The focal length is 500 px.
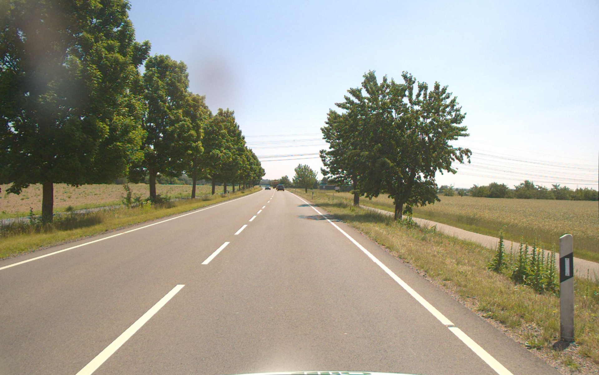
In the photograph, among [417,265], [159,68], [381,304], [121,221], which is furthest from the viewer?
[159,68]

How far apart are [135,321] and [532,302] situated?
495 centimetres

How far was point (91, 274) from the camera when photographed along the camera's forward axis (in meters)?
8.46

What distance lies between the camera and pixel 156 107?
32.8 meters

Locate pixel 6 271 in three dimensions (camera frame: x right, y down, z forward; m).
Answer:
(-5.15, 1.43, 8.71)

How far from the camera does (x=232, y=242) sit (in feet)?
43.8

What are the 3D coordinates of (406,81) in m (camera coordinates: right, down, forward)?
(5.52, -5.28, 27.23)

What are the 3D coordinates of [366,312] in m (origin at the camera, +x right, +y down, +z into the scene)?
(0.75, 1.48, 6.12)

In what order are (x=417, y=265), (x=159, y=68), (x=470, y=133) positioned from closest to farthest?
(x=417, y=265), (x=470, y=133), (x=159, y=68)

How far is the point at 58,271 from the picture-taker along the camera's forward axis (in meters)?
8.73

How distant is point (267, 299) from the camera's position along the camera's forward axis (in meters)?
6.80

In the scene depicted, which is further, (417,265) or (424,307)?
(417,265)

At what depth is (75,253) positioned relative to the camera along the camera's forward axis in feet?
36.0

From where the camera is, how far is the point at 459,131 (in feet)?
81.3

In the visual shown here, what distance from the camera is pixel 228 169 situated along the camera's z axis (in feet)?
210

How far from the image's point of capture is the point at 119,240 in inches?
538

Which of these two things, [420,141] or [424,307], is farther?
[420,141]

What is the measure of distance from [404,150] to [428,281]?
17814mm

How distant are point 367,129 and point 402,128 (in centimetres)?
181

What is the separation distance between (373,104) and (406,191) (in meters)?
5.01

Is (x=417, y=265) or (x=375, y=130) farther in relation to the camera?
(x=375, y=130)

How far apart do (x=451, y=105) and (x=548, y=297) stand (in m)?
20.8

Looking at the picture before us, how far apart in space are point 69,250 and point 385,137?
680 inches
